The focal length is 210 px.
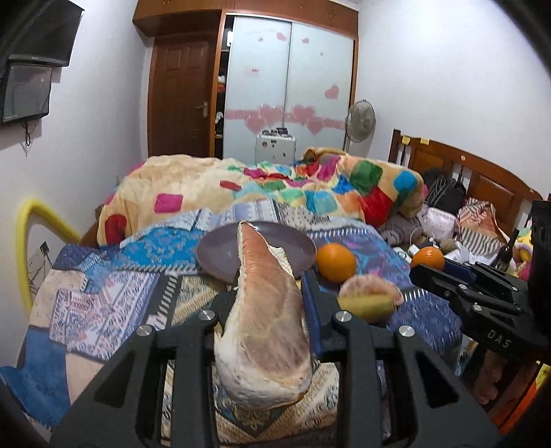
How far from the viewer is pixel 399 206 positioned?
2.317 ft

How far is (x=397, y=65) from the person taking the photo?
1.282 m

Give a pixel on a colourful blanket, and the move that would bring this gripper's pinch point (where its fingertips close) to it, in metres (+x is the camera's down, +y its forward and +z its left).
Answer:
(276,186), offset (-0.175, 0.687, 0.000)

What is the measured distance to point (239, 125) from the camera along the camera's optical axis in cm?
196.5

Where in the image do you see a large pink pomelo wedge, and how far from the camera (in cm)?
[267, 330], 7.6 cm

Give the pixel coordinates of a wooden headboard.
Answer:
(482, 172)

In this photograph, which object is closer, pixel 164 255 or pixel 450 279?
pixel 450 279

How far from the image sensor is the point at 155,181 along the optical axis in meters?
0.663

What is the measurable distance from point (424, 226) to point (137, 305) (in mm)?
1131

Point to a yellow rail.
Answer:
(22, 241)

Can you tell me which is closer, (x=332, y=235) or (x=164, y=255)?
(x=164, y=255)

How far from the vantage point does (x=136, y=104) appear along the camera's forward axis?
184.9 cm

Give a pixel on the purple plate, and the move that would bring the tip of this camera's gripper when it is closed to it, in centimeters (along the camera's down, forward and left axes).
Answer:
(220, 250), offset (1.2, 21.3, 9.2)

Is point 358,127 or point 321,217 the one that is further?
point 358,127

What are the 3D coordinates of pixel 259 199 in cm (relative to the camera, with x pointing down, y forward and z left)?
(-6.6, 60.4, 4.8)

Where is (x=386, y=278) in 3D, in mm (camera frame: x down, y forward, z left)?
(92, 308, -181)

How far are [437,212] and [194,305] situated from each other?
43.09 inches

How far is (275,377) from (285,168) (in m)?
1.219

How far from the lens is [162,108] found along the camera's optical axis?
6.935 ft

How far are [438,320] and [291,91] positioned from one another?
7.412 feet

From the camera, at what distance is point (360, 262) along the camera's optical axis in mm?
349

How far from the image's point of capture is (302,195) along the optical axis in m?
0.713
